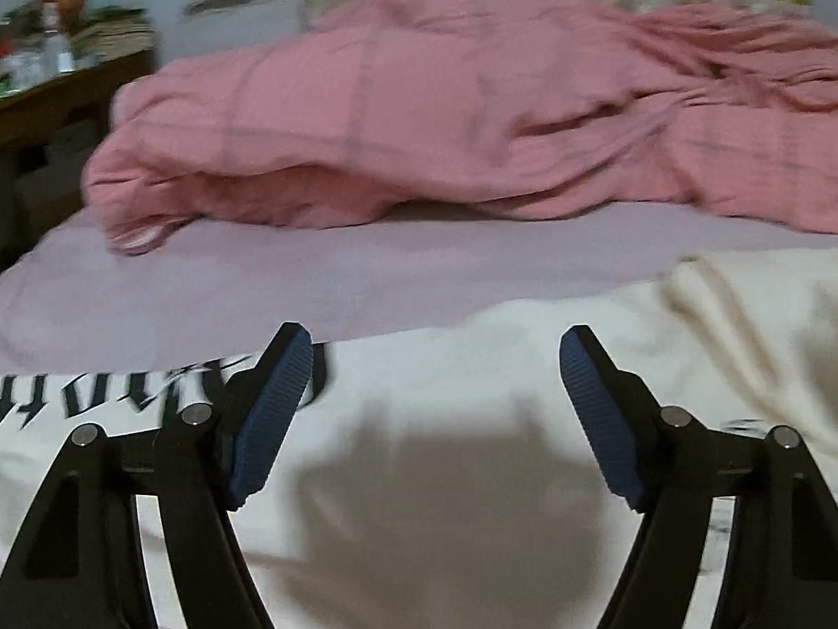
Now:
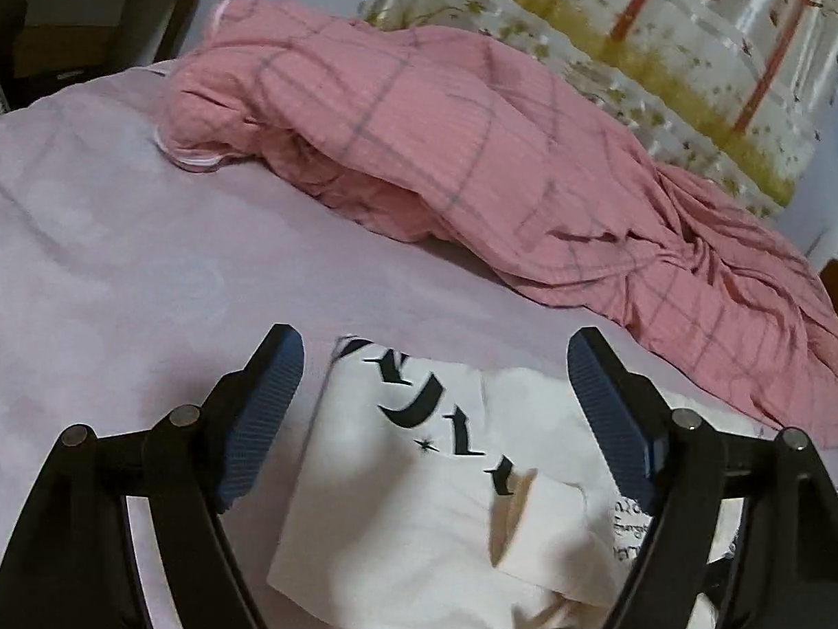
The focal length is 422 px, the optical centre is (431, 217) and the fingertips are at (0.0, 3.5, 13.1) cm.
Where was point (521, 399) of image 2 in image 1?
[514, 342]
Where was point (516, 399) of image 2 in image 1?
[505, 344]
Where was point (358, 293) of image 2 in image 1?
[298, 295]
